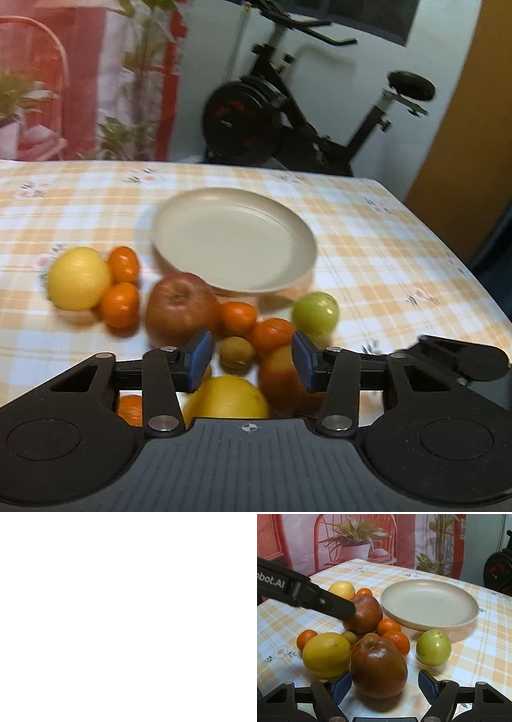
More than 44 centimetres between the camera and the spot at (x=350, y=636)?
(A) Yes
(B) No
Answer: B
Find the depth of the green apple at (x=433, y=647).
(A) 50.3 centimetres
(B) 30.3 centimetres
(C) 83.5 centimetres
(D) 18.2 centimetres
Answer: D
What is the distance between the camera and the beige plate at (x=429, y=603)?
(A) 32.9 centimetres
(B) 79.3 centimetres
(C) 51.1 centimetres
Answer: A
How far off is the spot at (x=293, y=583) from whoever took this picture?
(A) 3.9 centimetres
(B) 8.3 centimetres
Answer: B
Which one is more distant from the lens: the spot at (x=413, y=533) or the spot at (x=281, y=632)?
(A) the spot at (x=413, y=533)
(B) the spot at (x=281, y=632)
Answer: A
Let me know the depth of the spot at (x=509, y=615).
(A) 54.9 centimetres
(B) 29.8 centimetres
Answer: B
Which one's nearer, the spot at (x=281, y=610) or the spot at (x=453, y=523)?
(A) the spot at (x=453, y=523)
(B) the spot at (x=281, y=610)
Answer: B
